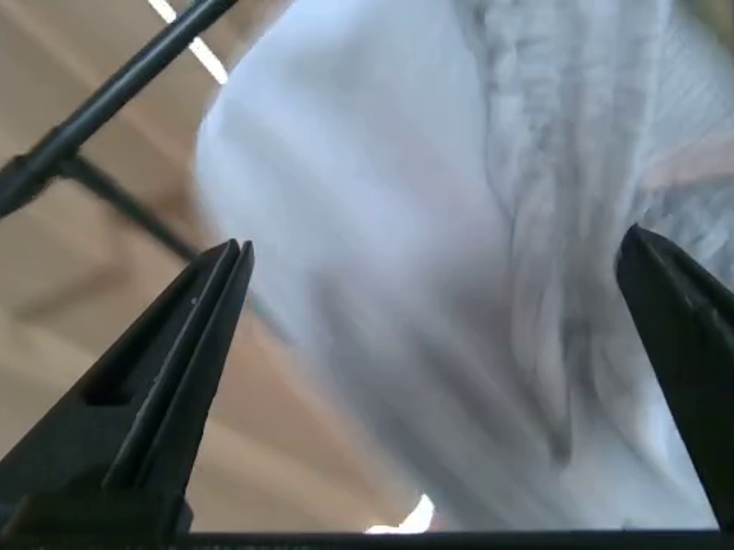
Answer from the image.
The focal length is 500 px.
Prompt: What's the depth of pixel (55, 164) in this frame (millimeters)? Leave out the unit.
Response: 430

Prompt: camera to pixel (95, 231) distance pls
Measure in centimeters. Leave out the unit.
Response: 66.1

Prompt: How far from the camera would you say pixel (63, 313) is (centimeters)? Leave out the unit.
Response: 67.6

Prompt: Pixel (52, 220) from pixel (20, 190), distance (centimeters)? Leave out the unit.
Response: 22.7

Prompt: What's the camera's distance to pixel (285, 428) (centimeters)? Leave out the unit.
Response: 95.0

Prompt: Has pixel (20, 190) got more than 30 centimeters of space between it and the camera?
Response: Yes.

